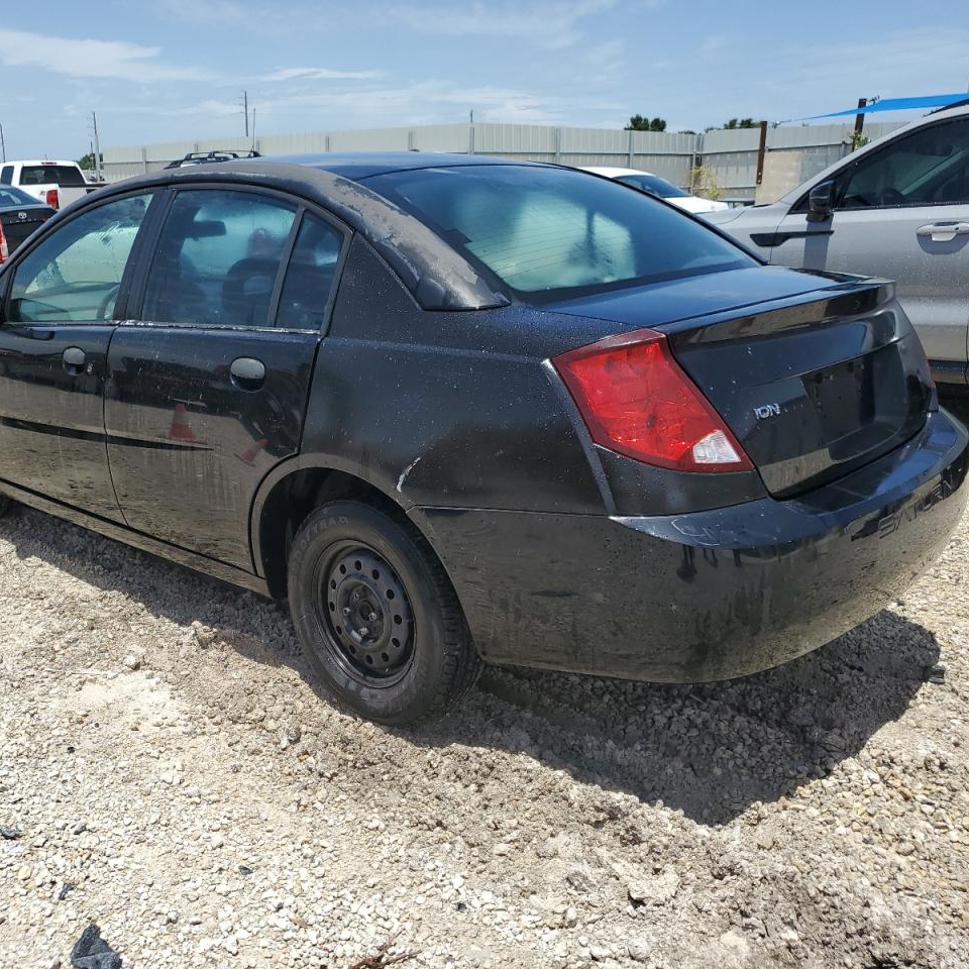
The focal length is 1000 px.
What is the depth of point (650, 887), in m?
2.375
